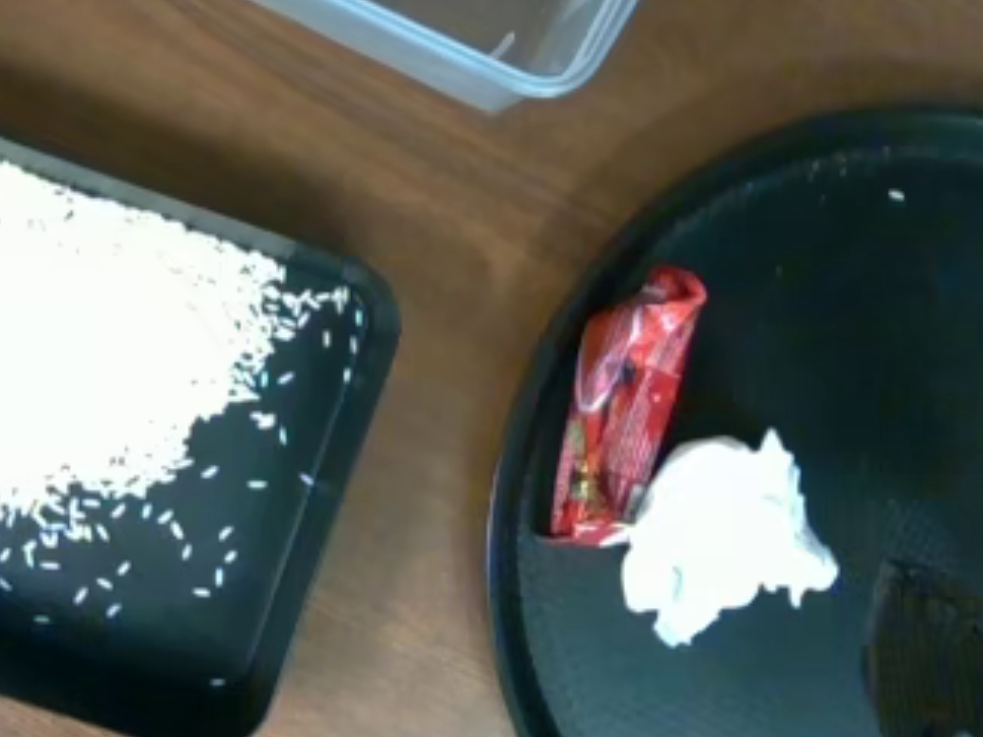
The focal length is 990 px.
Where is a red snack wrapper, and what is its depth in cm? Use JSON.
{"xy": [640, 330], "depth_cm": 37.1}
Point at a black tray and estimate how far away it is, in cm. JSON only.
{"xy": [935, 254], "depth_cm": 41.4}
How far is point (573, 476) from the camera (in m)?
0.381
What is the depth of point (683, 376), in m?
0.403
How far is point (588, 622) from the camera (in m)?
0.398
